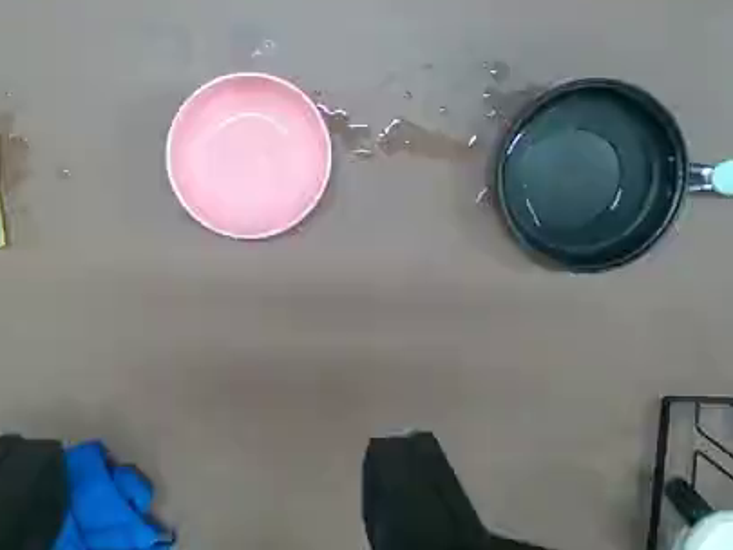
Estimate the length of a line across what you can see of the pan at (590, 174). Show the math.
Physical span ≈ 14.6 cm
Edge pixels: (599, 78), (665, 233)
Span in pixels = √((665 - 599)² + (233 - 78)²) = 168 px
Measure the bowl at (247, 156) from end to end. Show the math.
Physical span ≈ 13.9 cm
Edge pixels: (165, 156), (332, 156)
Span in pixels = 332 - 165 = 167 px
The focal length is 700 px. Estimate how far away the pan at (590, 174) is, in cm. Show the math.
Distance = focal length × physical span / span in pixels = 700 × 14.6 / 168 = 60.8 cm
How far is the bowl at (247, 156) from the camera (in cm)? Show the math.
Distance = focal length × physical span / span in pixels = 700 × 13.9 / 167 = 58.3 cm
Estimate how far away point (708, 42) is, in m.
0.602
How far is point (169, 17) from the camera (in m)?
0.612
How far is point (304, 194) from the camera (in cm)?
60.6
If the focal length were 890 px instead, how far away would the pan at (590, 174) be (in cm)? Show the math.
Distance = focal length × physical span / span in pixels = 890 × 14.6 / 168 = 77.3 cm
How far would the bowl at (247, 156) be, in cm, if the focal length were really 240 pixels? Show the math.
Distance = focal length × physical span / span in pixels = 240 × 13.9 / 167 = 20.0 cm
